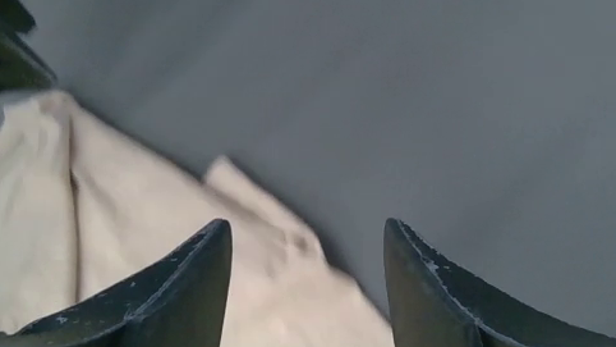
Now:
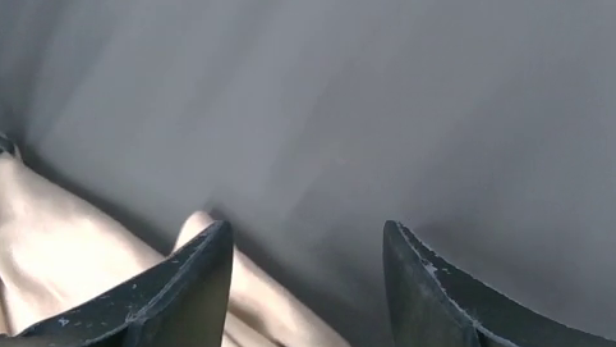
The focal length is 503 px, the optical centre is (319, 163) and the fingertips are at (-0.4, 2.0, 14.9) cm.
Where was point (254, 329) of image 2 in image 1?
[251, 216]
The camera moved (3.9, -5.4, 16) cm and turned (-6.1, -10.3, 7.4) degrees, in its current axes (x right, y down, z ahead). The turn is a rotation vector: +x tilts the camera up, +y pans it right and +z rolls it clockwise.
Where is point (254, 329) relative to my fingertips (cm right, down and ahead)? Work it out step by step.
In image 1: (251, 216)
Lens distortion: small
Without the rotation = (251, 216) rotated by (6.1, 10.3, -7.4) degrees = (346, 164)
Parallax in y = 164 − 329 = -165 px
Pixels from centre = 164 − 163 = 1 px
Depth = (focal length × move down − pixels from centre × move ahead) ÷ parallax = (503 × (-5.4) − 1 × 16) ÷ (-165) = (-2716.2 − 16) ÷ (-165) = -2732.2 ÷ (-165) = 16.6 cm
Right of the camera = (x − centre x) × depth ÷ focal length = (254 − 319) × 16.6 ÷ 503 = -2.1 cm
Down from the camera = (y − centre y) × depth ÷ focal length = (329 − 163) × 16.6 ÷ 503 = 5.5 cm
From the fingertips = (right, down, depth) − fingertips = (-2.1, 5.5, 16.6) − (-0.4, 2.0, 14.9) = (-1.7, 3.5, 1.7) cm
Between the fingers? no
